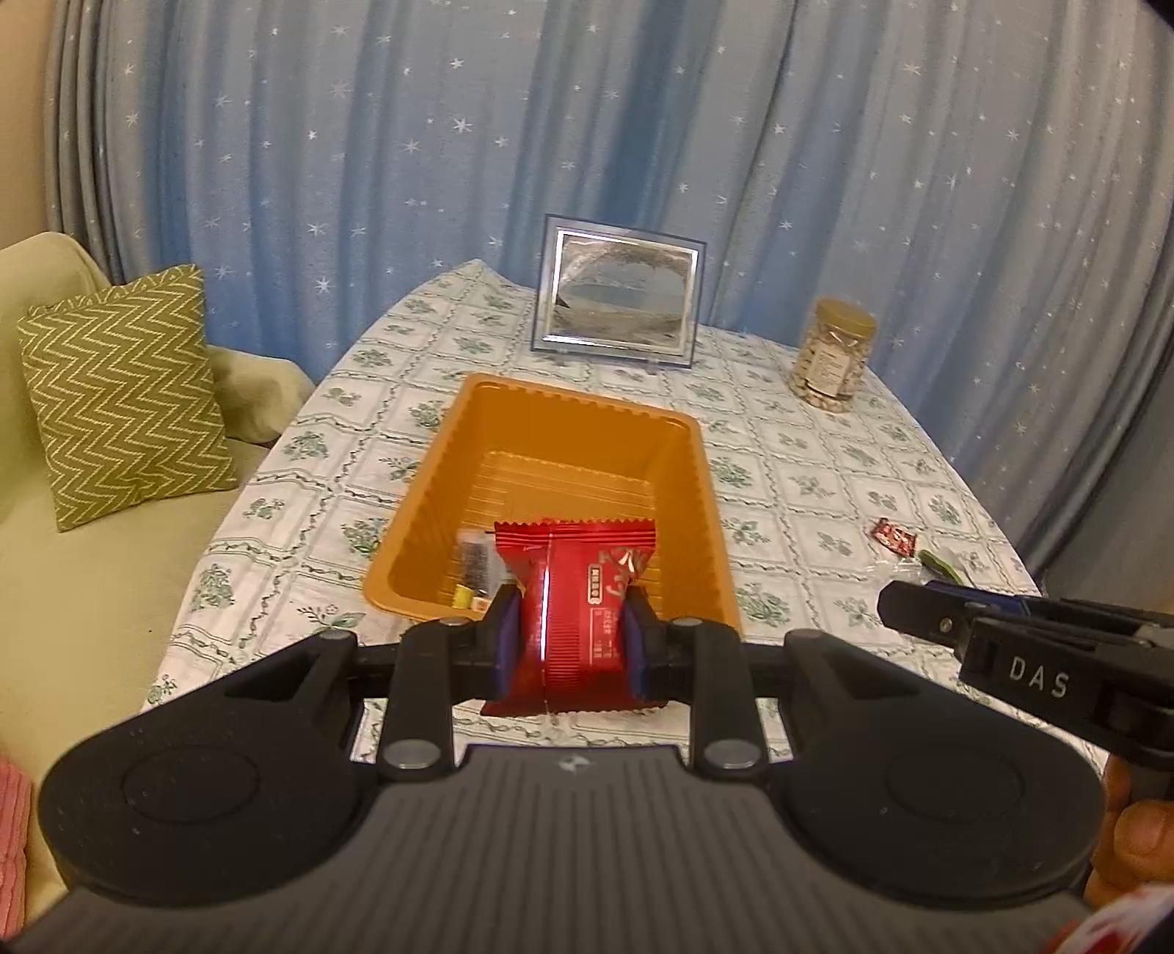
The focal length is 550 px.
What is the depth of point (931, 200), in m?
0.807
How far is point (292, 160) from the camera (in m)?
0.799
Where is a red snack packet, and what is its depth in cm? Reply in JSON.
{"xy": [577, 610], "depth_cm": 14.2}
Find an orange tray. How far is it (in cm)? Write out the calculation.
Pixel: (456, 470)
Endpoints: (405, 496), (717, 506)
Size in pixels = sqrt((717 - 405)**2 + (506 - 496)**2) = 312 px
Real size ~ 22.1 cm
Distance from the camera = focal length * real size / size in pixels = 550 * 22.1 / 312 = 39.0 cm
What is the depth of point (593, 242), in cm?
64.4
